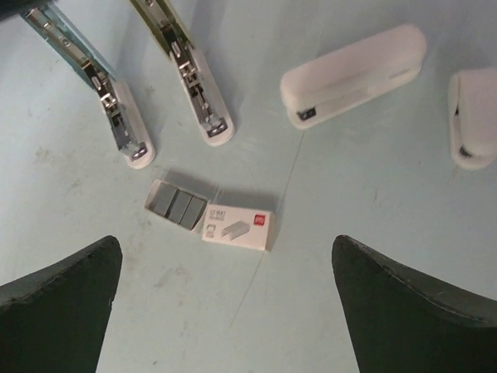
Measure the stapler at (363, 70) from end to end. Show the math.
Real size: about 10.3 cm
Endpoints: (285, 105), (426, 43)
Size in pixels = sqrt((426 - 285)^2 + (105 - 43)^2) = 154 px
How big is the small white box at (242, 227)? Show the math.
Real size: about 5.7 cm
Endpoints: (203, 222), (272, 231)
Size in pixels = sqrt((272 - 203)^2 + (231 - 222)^2) = 70 px
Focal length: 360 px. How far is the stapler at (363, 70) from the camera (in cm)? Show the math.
Distance = focal length * real size / size in pixels = 360 * 10.3 / 154 = 24.1 cm
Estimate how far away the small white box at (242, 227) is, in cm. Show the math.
Distance = focal length * real size / size in pixels = 360 * 5.7 / 70 = 29.3 cm
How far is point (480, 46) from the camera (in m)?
0.26
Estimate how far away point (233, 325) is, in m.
0.28
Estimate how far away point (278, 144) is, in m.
0.30
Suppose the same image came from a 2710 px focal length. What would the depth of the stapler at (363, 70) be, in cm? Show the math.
Distance = focal length * real size / size in pixels = 2710 * 10.3 / 154 = 181.3 cm
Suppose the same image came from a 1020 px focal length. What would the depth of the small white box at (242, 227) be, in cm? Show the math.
Distance = focal length * real size / size in pixels = 1020 * 5.7 / 70 = 83.1 cm
